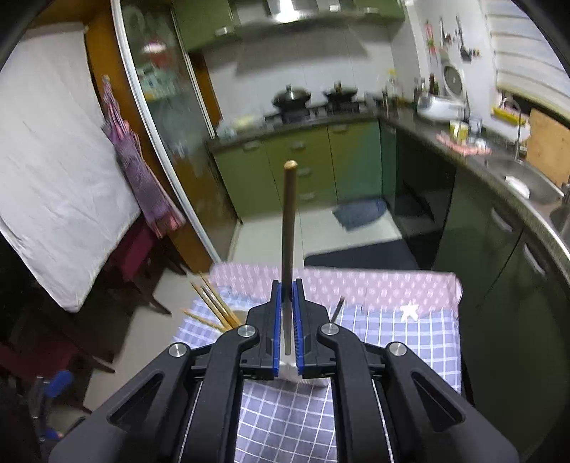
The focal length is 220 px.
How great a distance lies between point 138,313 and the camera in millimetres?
1437

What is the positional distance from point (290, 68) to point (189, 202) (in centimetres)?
144.8

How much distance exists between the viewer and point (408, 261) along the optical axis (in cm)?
128.0

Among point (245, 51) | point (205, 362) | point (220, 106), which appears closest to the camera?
point (205, 362)

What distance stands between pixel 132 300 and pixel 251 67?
2295 mm

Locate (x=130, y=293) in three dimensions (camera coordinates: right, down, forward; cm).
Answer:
(-132.9, 50.8, 152.9)

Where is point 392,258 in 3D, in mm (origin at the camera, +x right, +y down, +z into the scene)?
(732, 152, 1344)

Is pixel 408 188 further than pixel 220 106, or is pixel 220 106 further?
pixel 220 106

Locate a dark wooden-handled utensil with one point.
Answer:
[288,221]

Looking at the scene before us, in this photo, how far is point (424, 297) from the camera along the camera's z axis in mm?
374

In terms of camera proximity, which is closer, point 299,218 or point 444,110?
point 444,110

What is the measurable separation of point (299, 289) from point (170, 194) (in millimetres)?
1276

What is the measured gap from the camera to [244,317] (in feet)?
0.928

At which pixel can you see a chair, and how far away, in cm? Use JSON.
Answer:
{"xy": [135, 256], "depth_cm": 119.3}

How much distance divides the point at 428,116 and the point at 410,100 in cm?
67.5

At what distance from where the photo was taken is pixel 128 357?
3.711ft

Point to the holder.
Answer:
(289,371)

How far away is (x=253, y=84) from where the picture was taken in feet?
5.316

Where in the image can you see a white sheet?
[53,171]

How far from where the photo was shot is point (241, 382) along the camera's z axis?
2.37 inches

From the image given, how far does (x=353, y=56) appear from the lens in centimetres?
140.9
